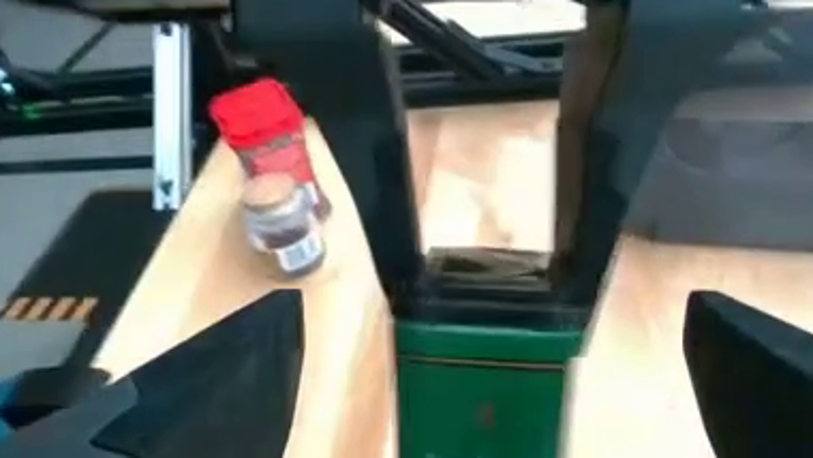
[request] If a photographer sorted just the lid at x=257, y=112 and the green label at x=480, y=407 into near and far layers, would the green label at x=480, y=407 go in the background or the foreground?
[reply] the foreground
[request] A point one quarter of the way from the lid at x=257, y=112 toward the green label at x=480, y=407 lies on which side of the lid at x=257, y=112, right or left?
[reply] right
[request] To line the lid at x=257, y=112 up horizontally with the green label at x=480, y=407 in the image, which way should it not slide, right or left?
[reply] left
